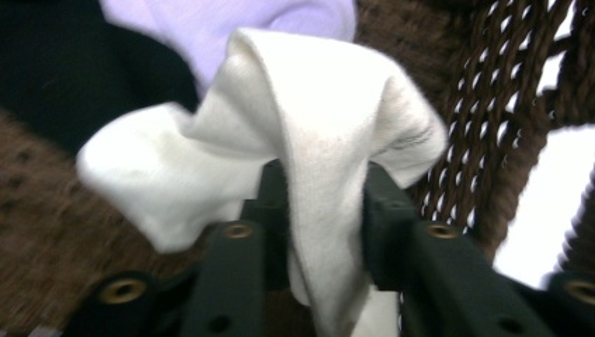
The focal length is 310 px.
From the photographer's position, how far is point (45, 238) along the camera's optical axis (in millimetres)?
147

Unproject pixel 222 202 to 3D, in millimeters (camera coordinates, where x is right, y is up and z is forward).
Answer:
(-31, -15, 127)

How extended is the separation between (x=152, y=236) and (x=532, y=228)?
0.220m

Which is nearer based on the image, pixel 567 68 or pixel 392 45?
pixel 567 68

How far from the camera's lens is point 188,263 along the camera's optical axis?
153 mm

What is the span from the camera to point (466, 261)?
60mm

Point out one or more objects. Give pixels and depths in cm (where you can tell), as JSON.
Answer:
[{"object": "white cloth", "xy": [309, 141]}, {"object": "lilac cloth", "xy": [232, 21]}, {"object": "black cloth", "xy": [72, 63], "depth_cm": 13.0}]

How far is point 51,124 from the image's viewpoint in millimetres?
135

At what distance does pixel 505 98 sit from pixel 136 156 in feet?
0.472

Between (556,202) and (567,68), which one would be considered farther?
(556,202)

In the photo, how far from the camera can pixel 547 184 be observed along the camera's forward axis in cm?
18.8

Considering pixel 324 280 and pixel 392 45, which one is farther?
pixel 392 45

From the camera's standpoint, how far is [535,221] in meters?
0.189

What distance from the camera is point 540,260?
0.632 feet

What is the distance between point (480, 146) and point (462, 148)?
0.010 m

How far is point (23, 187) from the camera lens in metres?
0.144

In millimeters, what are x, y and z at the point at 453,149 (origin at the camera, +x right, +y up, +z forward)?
(69, 8, 133)
